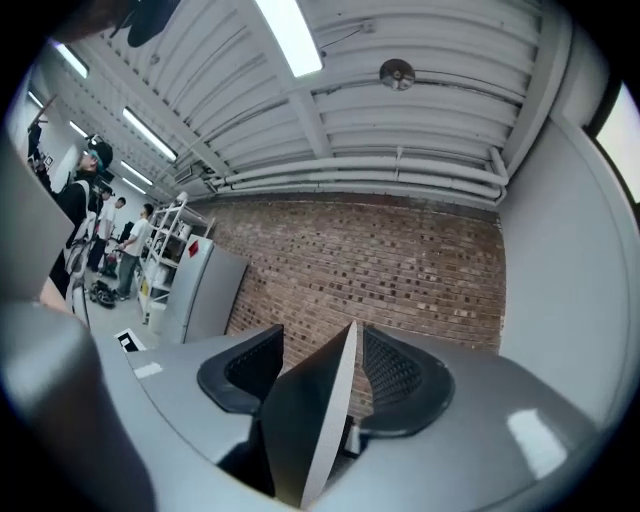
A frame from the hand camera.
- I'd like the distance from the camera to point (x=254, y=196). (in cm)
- Point (x=254, y=196) sits about 222.8 cm away.
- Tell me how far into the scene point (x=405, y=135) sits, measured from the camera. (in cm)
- 110.3 cm, roughly.
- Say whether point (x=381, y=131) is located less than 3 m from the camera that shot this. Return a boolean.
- True
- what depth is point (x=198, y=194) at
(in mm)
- 2877 mm from the camera.
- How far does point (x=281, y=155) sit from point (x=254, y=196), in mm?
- Approximately 796 mm.
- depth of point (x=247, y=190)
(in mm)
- It's 2085 mm away.
